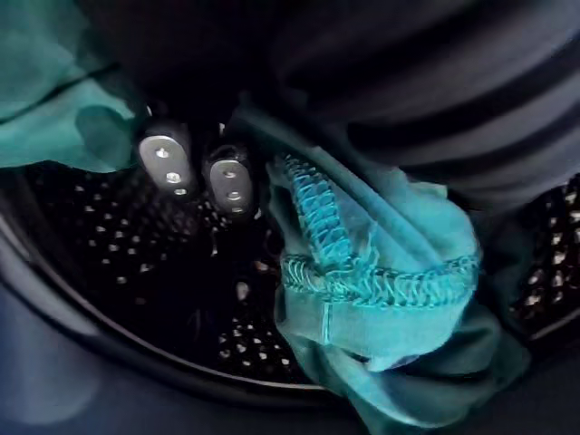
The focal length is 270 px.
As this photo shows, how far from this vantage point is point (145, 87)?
0.308 ft

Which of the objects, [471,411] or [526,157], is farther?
[471,411]

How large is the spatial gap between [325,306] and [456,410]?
98mm

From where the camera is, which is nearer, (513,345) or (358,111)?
(358,111)

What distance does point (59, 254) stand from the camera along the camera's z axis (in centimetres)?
19.2

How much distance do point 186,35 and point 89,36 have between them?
41 mm

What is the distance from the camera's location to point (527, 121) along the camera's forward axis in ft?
0.22

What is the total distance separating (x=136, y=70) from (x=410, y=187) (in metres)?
0.10

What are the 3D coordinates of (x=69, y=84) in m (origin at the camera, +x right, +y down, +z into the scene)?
(-0.082, -0.051, 0.099)

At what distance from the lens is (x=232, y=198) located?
10.6cm

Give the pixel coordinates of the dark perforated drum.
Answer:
(100, 236)

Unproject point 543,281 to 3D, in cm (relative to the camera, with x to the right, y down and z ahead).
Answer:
(14.3, 3.2, 15.9)

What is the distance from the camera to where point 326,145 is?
9.3 centimetres

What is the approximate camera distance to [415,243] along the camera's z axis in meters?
0.09

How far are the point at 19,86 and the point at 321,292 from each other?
128mm

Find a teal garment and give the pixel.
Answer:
(372, 273)

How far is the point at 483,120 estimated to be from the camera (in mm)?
68

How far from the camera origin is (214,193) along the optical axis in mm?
103
